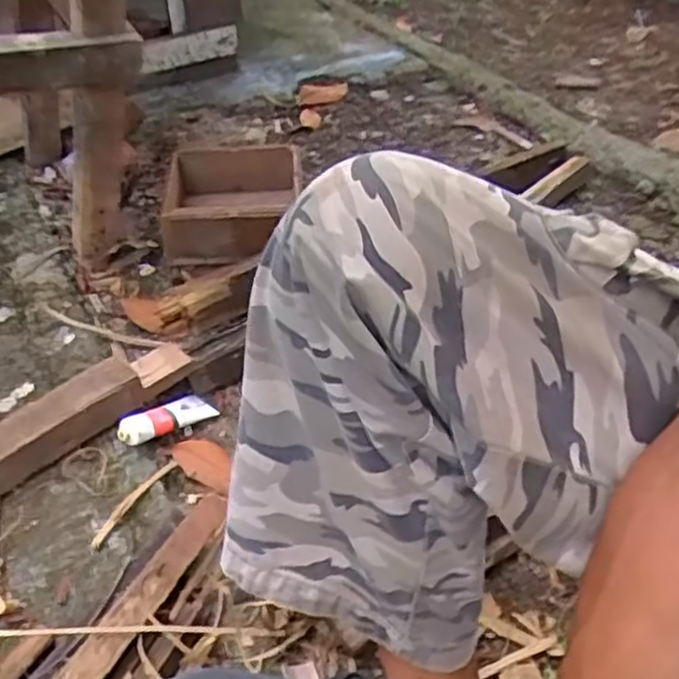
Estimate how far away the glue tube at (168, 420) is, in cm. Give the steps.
Edges: (117, 438), (210, 404)
Actual span ≈ 12.3 cm
Apparent span = sqrt((210 - 117)^2 + (438 - 404)^2) = 99 px
Focal length ≈ 730 px
Distance from the camera = focal length * actual span / apparent span = 730 * 12.3 / 99 = 90.7 cm
